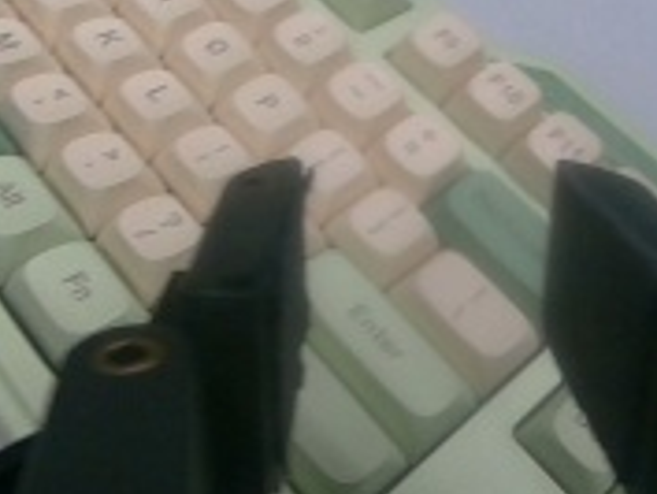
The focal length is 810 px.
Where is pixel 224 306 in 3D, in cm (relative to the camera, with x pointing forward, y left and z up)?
(7.7, 1.0, -0.5)

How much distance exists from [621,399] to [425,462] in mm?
64

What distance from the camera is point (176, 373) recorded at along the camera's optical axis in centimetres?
7.1

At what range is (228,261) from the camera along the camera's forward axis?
0.268 ft

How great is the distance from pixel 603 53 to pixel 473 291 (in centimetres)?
14.7

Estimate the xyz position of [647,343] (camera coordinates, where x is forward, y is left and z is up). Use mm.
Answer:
(79, -31, -9)

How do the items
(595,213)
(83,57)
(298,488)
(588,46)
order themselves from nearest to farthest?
(595,213), (298,488), (83,57), (588,46)

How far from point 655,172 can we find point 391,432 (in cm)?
9.5

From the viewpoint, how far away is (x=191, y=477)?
6.1 centimetres

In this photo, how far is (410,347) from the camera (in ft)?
0.485

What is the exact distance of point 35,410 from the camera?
0.443 feet

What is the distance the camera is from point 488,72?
0.185m

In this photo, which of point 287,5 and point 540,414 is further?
point 287,5

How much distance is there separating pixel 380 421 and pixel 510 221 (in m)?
0.050

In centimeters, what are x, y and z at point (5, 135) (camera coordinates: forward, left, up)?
(16.4, 6.5, 2.3)

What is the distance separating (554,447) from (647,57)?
17.5cm

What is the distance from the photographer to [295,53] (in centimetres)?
18.2

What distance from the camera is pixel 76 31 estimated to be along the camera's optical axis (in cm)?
17.5

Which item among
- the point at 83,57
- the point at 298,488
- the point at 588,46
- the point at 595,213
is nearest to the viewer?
the point at 595,213

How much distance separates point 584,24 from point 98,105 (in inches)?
6.96

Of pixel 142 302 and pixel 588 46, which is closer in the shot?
pixel 142 302

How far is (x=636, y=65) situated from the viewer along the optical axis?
266 millimetres
